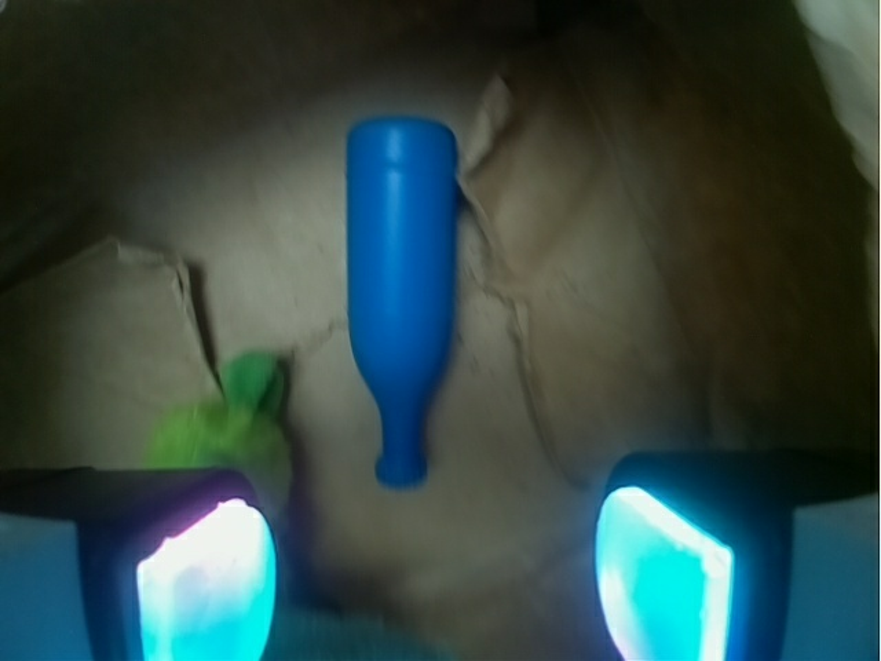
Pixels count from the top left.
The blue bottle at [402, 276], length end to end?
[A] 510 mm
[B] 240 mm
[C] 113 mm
[C] 113 mm

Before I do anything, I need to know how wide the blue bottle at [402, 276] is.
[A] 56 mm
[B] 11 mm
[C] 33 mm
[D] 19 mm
[C] 33 mm

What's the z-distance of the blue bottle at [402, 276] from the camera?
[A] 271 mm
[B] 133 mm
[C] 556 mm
[B] 133 mm

